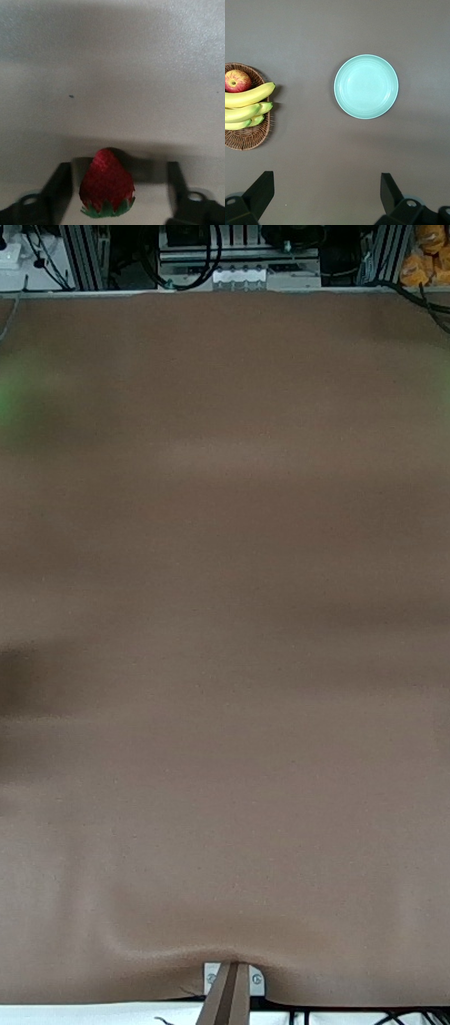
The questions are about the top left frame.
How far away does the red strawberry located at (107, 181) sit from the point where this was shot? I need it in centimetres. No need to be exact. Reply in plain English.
The estimated depth of the red strawberry located at (107, 181) from the camera is 14 centimetres.
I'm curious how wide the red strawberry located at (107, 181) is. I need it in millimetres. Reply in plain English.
The red strawberry located at (107, 181) is approximately 31 millimetres in width.
